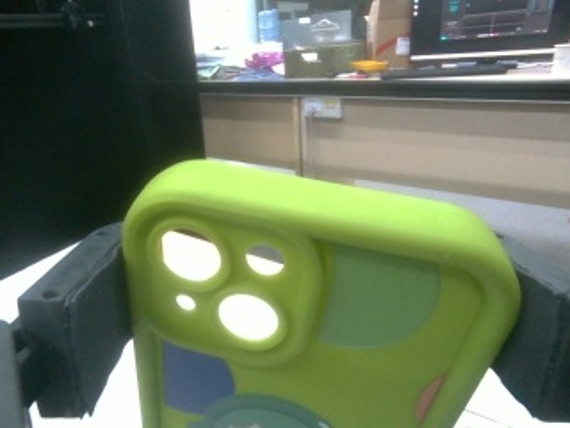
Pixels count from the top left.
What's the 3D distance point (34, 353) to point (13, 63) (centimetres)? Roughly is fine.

137 centimetres.

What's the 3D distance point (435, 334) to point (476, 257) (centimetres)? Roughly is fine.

2 centimetres.

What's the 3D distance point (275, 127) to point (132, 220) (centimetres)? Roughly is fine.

180 centimetres.

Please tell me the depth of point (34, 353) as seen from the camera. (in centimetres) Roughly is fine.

6 centimetres.

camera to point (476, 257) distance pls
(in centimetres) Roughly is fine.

7 centimetres.

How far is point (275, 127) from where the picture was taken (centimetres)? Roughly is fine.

183 centimetres.

